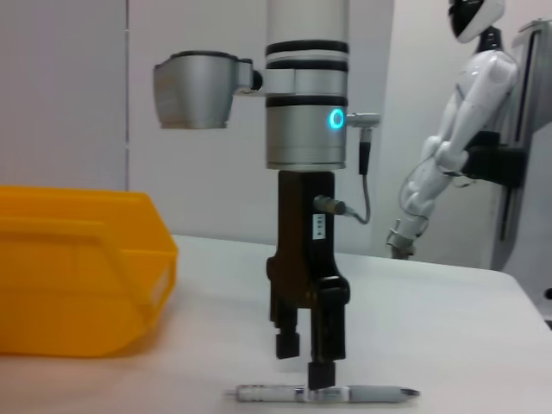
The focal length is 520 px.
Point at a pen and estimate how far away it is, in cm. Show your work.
Position in the image: (328, 394)
Endpoints: (227, 393), (418, 395)
Span in pixels = sqrt((418 - 227)**2 + (395 - 393)**2) = 191 px
Physical span ~ 14.8 cm
Distance from the camera = focal length * physical span / span in pixels = 520 * 14.8 / 191 = 40.3 cm
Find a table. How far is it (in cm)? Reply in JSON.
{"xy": [448, 345], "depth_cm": 50.8}
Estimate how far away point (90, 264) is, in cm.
41.7
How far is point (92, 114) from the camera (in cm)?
83.8
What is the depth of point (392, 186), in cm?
252.2
